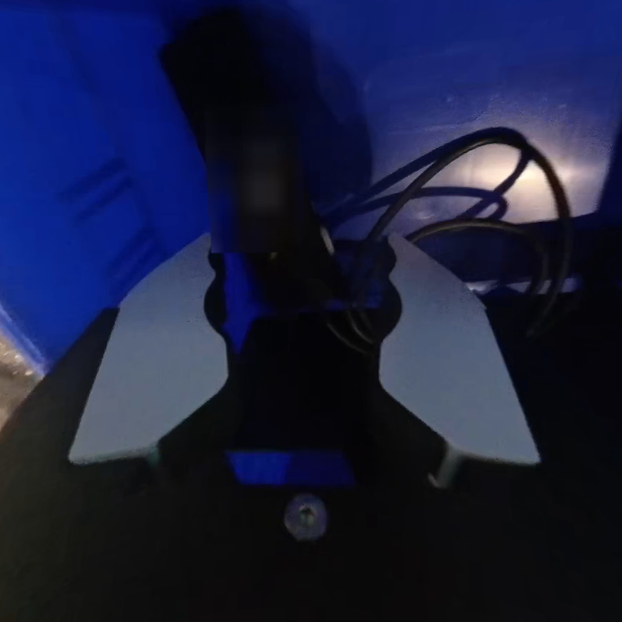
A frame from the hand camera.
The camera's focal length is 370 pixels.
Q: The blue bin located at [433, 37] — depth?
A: 11.4 centimetres
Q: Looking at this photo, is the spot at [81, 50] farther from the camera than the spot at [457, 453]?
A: yes
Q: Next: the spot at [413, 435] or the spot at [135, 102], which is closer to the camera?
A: the spot at [413, 435]
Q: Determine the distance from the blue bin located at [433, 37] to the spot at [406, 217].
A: 7.0 centimetres
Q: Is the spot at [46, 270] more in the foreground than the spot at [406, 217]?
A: yes
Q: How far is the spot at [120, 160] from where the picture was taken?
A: 10.5 centimetres
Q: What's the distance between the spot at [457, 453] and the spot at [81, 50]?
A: 12.8 centimetres
